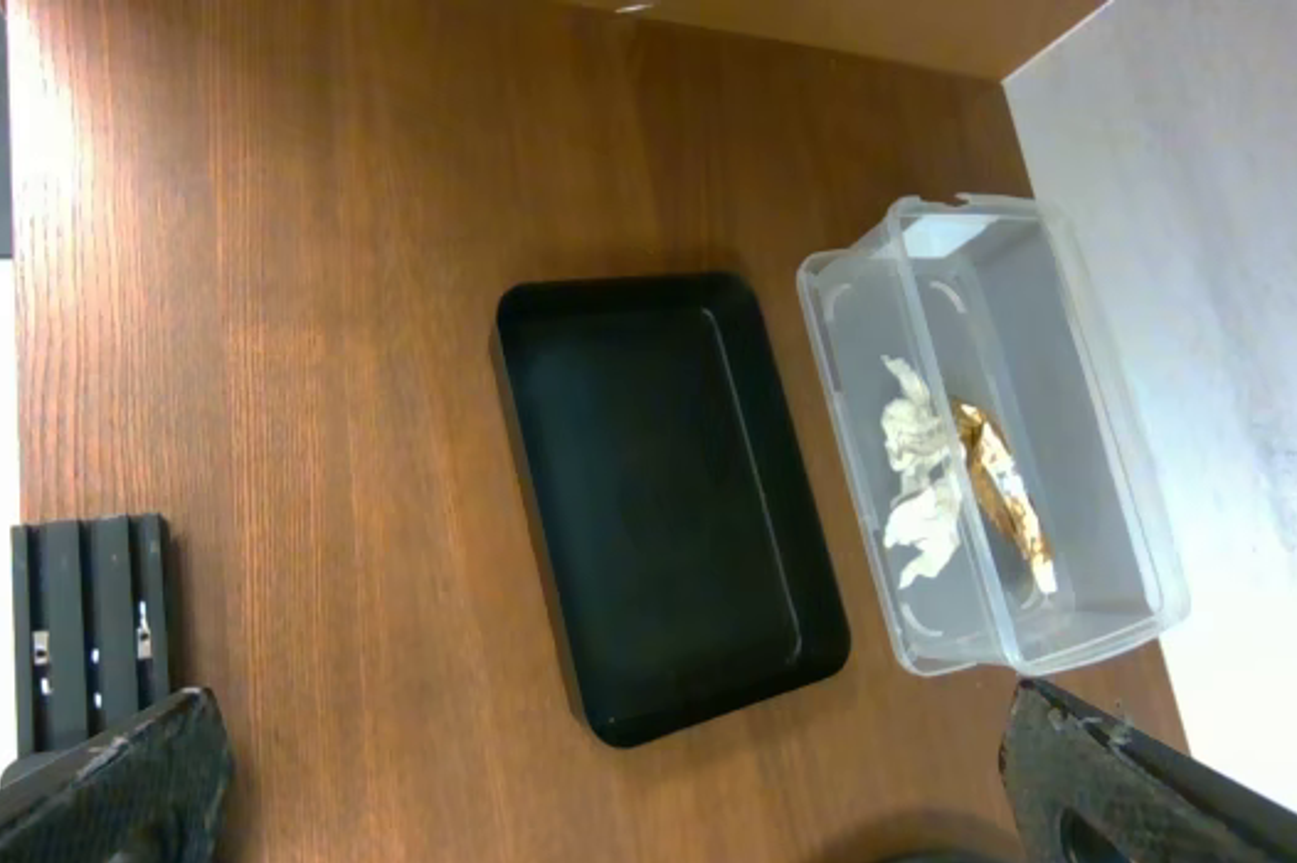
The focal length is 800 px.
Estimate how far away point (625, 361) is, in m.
0.528
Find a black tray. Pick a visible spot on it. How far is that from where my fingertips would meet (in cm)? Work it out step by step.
Where the fingertips would meet: pixel (616, 729), depth ≈ 9.5 cm
Black tray: pixel (674, 519), depth ≈ 51.5 cm
Forward = object depth - fingertip depth = 51.5 - 9.5 = 42.0 cm
Right of the fingertips ≈ 3.3 cm
Down from the fingertips ≈ 1.3 cm
Straight-line distance = sqrt(forward^2 + right^2 + down^2) = sqrt(42.0^2 + 3.3^2 + 1.3^2) = 42.1 cm
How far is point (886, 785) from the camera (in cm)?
53.6
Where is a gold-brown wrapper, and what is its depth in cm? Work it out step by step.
Pixel: (1007, 509)
Opposite edges: (964, 402), (1038, 587)
Apparent span = sqrt((1038 - 964)^2 + (587 - 402)^2) = 199 px
True span ≈ 15.1 cm
Depth = focal length * true span / apparent span = 800 * 15.1 / 199 = 60.7 cm
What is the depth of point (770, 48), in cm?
66.0
